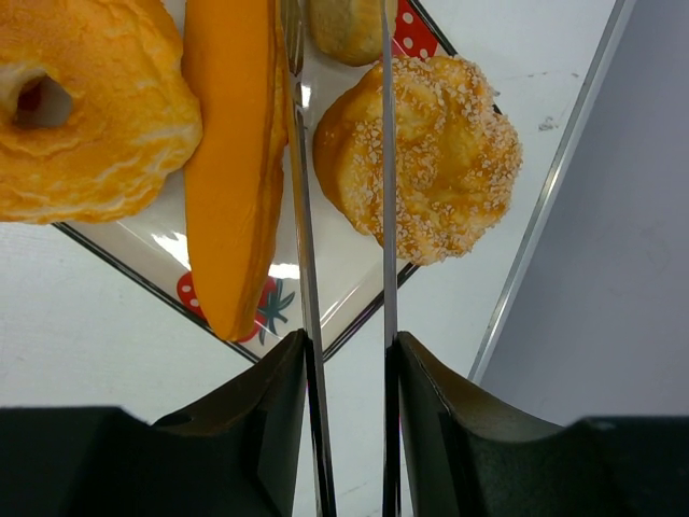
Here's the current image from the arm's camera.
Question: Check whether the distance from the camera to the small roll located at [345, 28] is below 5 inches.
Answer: No.

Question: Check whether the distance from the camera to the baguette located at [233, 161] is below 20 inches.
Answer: Yes.

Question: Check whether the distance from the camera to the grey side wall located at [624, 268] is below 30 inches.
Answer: Yes.

